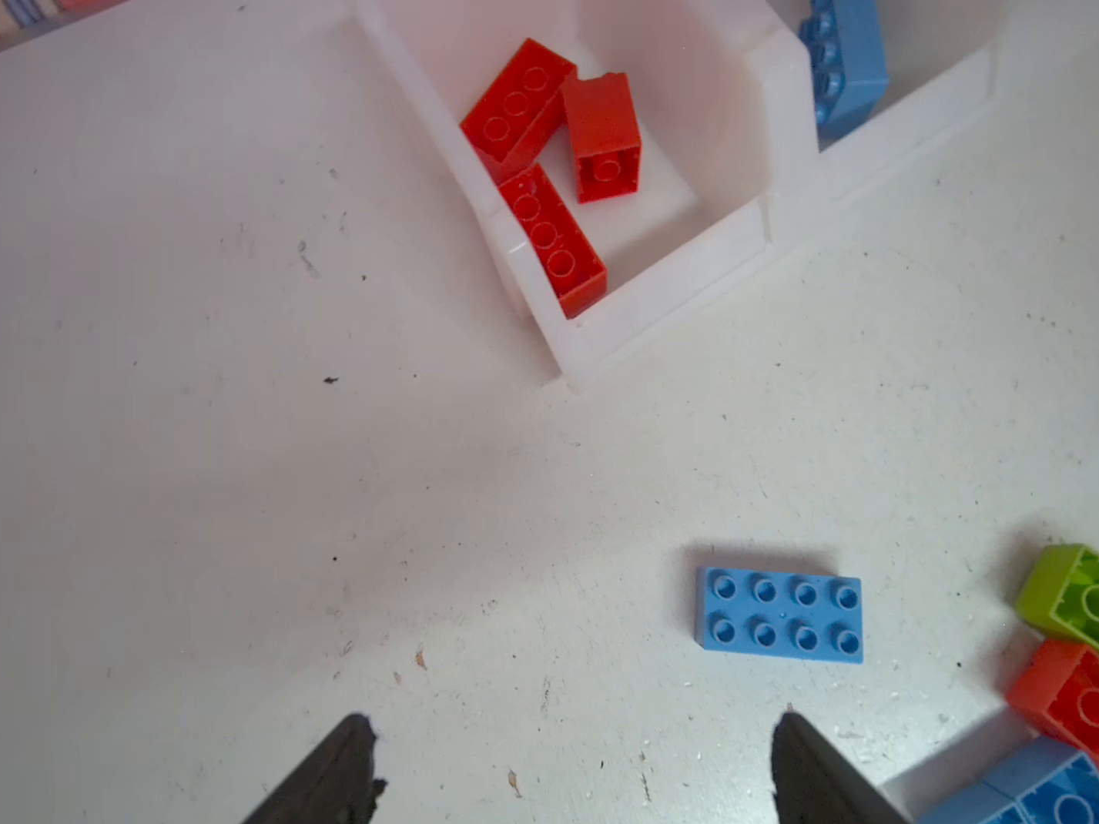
Which way could the blue brick at column 781, row 614 slide in the image and risk hitting the lime green lego at column 1084, row 601, left or right?
(A) right
(B) left
(A) right
Would nudging the red lego at column 596, row 101 leftward in the camera's view give it more room from the lime green lego at column 1084, row 601?
(A) no
(B) yes
(B) yes
Which of the blue brick at column 781, row 614 or the red lego at column 596, row 101 does not have the other one to its right, from the camera's view?
(A) the blue brick
(B) the red lego
(A) the blue brick
